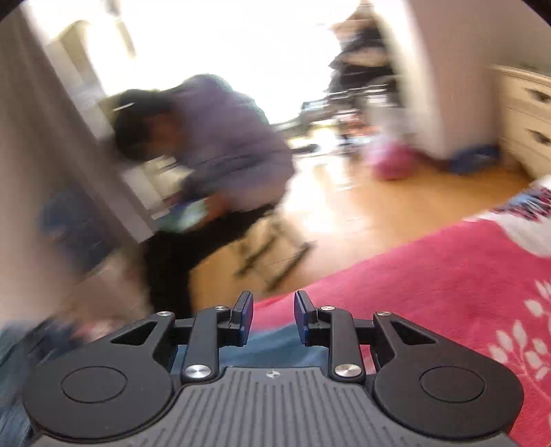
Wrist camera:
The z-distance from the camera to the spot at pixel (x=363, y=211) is 117.4 cm.
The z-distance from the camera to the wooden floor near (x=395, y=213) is 105.9 cm.
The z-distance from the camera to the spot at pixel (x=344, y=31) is 112.4 cm.
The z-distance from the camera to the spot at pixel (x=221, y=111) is 65.0 cm.
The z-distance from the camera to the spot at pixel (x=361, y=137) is 171.9 cm.
